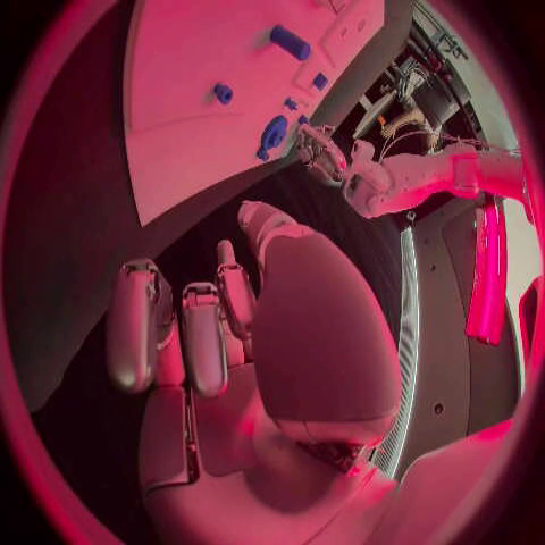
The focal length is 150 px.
In camera coordinates, the surface at (x=198, y=162) has a depth of 6.7 in.
Between the surface at (x=141, y=251) and the surface at (x=195, y=111), the lens is nearest to the surface at (x=195, y=111).
Of the surface at (x=165, y=119) and the surface at (x=241, y=159), the one nearer the lens is the surface at (x=165, y=119).
